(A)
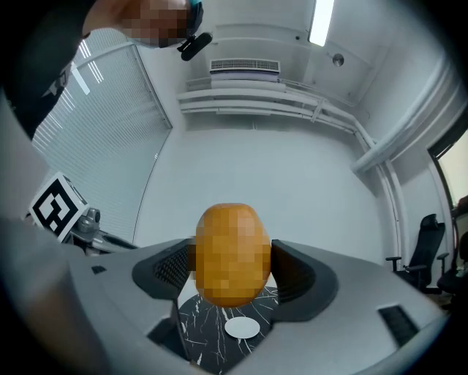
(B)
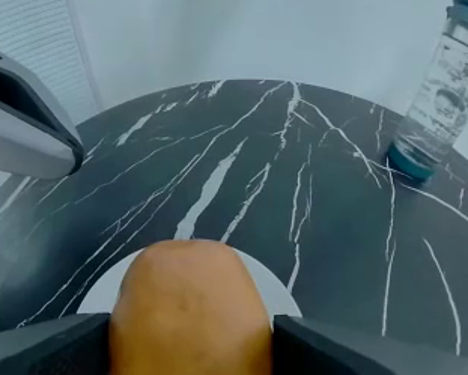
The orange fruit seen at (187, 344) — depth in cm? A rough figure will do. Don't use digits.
Six centimetres

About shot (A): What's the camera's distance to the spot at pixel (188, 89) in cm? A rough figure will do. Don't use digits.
One hundred forty-three centimetres

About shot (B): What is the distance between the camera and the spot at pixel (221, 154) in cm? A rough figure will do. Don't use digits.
Twenty-six centimetres

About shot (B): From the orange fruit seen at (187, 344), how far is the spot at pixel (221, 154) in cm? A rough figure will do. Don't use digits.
Twenty-two centimetres

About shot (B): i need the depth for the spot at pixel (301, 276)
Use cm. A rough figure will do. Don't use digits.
Seventeen centimetres

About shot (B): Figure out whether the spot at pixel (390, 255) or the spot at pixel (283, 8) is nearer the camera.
The spot at pixel (390, 255)

